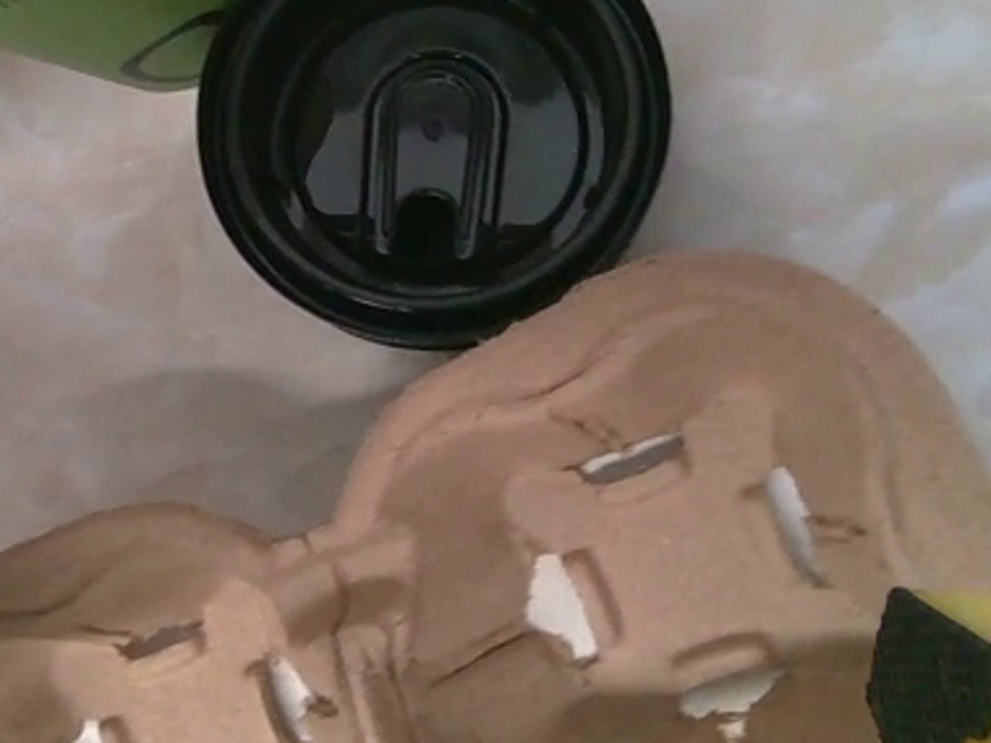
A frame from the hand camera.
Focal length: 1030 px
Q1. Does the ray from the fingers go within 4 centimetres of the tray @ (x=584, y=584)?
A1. Nope

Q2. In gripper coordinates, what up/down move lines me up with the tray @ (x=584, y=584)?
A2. Down: 7.4 centimetres

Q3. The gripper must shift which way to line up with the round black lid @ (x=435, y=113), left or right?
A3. Right

